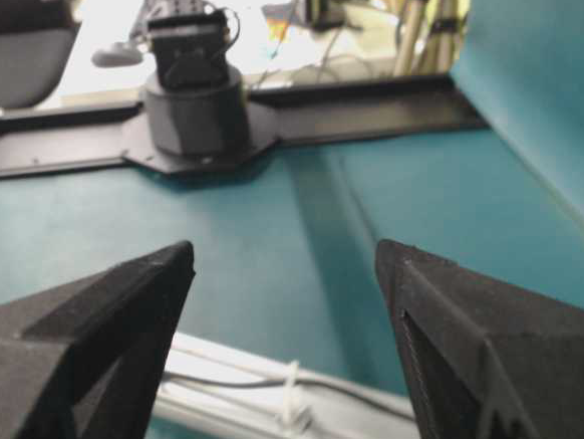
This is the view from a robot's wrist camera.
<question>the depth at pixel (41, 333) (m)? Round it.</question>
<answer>about 0.09 metres</answer>
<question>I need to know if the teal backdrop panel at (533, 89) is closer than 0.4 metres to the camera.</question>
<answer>no</answer>
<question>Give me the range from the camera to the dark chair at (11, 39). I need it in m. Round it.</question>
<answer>about 2.01 metres</answer>
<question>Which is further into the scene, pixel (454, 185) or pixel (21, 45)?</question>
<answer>pixel (21, 45)</answer>
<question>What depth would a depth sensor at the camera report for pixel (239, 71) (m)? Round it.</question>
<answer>about 0.80 metres</answer>
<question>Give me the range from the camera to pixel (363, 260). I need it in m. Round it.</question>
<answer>about 0.64 metres</answer>
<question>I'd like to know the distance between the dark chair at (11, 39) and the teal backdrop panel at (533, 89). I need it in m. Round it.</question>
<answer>about 1.72 metres</answer>
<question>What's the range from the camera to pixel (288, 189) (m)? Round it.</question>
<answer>about 0.75 metres</answer>
